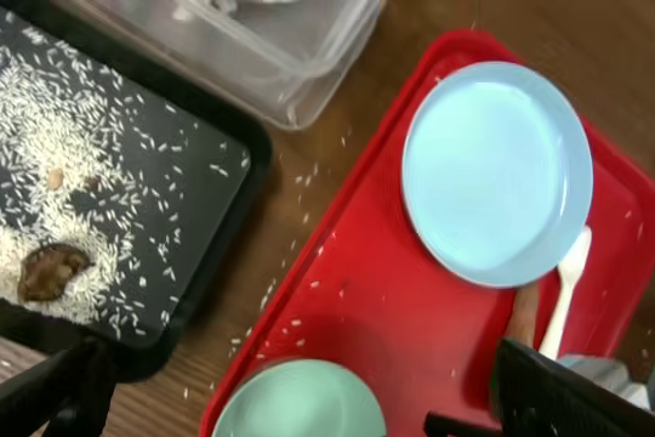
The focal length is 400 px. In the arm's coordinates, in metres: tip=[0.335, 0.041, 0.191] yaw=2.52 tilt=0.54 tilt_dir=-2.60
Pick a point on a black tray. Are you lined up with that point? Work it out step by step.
Black tray: at (214, 260)
Spot straight below the gripper: (238, 273)
Gap right in the image ~ -0.018 m
Gap up in the image ~ 0.010 m
Image right, in the arm's axes = (cos(yaw), sin(yaw)) = (cos(2.52), sin(2.52)) = (-0.813, 0.582)
Image up, in the arm's axes = (-sin(yaw), cos(yaw)) = (-0.582, -0.813)
Move = gap right * image right + gap up * image up = -0.018 * (-0.813, 0.582) + 0.010 * (-0.582, -0.813) = (0.009, -0.019) m
Target = tip + move = (0.335, 0.041) + (0.009, -0.019) = (0.344, 0.022) m
Length of the move = sqrt(0.009**2 + (-0.019)**2) = 0.021 m
Lined up (within 0.02 m)? 0.021 >= 0.02, so no
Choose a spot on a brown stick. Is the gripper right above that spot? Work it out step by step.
Brown stick: at (520, 318)
Spot straight below the gripper: (238, 273)
Gap right in the image ~ 0.237 m
Gap up in the image ~ -0.042 m
Image right, in the arm's axes = (cos(yaw), sin(yaw)) = (cos(2.52), sin(2.52)) = (-0.813, 0.582)
Image up, in the arm's axes = (-sin(yaw), cos(yaw)) = (-0.582, -0.813)
Move = gap right * image right + gap up * image up = 0.237 * (-0.813, 0.582) + (-0.042) * (-0.582, -0.813) = (-0.168, 0.172) m
Target = tip + move = (0.335, 0.041) + (-0.168, 0.172) = (0.167, 0.213) m
Length of the move = sqrt((-0.168)**2 + 0.172**2) = 0.240 m
Lined up (within 0.02 m)? 0.240 >= 0.02, so no
